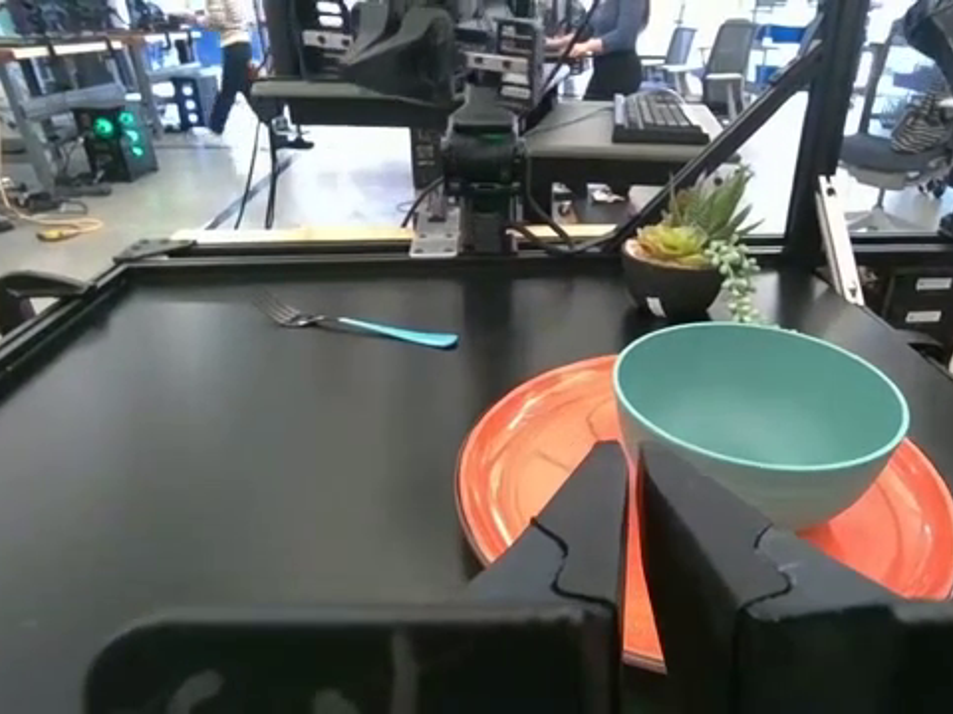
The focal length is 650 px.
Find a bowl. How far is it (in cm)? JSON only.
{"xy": [775, 409], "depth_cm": 39.3}
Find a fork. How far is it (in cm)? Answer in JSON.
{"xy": [288, 318], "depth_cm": 56.9}
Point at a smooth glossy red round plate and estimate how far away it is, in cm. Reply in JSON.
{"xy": [898, 536], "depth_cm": 32.1}
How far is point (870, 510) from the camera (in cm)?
33.9
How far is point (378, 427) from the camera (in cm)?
42.9
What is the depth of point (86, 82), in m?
3.951
